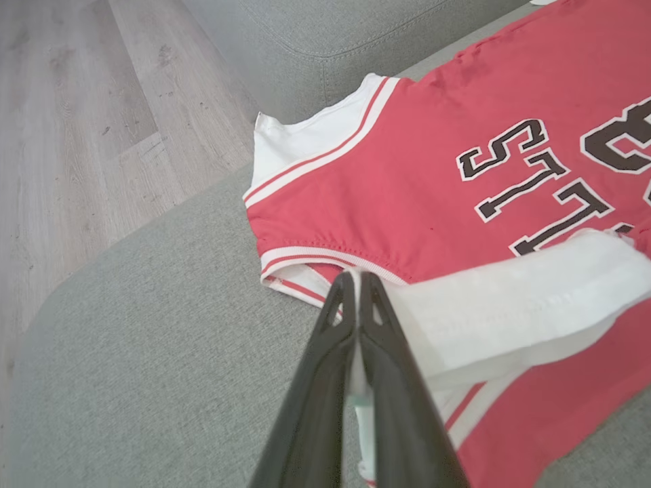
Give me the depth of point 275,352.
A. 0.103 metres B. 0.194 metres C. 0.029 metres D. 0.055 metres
B.

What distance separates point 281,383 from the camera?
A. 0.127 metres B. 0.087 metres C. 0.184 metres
C.

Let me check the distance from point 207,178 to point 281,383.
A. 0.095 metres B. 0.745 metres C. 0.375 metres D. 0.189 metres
B.

